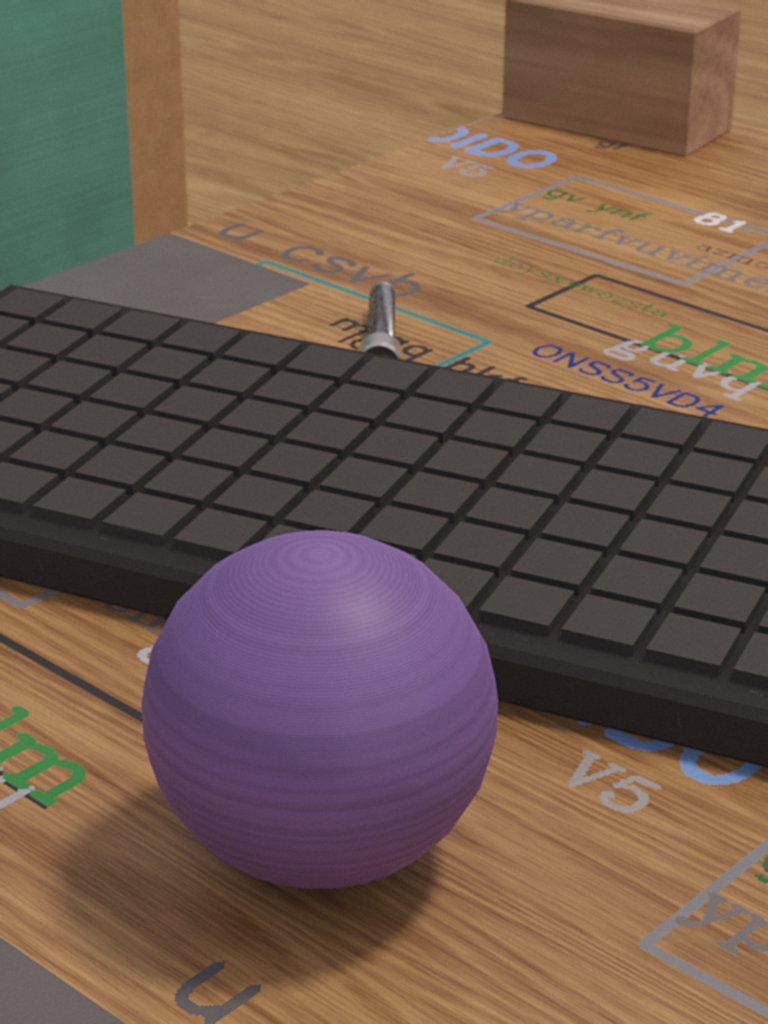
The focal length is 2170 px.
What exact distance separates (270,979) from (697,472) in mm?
192

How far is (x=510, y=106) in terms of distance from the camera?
81.4 cm

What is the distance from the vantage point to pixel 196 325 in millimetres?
605

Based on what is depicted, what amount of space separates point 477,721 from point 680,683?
0.075 m

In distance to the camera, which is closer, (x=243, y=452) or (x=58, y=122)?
(x=243, y=452)

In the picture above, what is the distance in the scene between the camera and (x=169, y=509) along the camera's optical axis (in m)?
0.511

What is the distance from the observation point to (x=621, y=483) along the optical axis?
52.3 centimetres

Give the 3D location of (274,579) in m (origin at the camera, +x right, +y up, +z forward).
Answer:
(-0.020, -0.012, 0.386)

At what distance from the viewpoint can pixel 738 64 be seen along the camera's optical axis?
3.199 metres

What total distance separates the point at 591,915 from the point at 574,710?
0.063 m

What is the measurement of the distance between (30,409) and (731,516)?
0.594 ft

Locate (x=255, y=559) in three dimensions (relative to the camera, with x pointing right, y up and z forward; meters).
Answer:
(-0.023, -0.009, 0.394)

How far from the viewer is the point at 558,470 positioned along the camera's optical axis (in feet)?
1.734

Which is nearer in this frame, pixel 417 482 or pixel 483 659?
pixel 483 659

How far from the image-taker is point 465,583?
18.92 inches

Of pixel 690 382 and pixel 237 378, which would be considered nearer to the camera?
pixel 237 378

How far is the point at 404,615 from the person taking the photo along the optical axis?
38.5 centimetres

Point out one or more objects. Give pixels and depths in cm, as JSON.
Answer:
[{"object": "keyboard", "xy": [416, 460], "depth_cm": 53.3}, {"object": "bolt", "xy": [381, 322], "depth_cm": 62.5}]
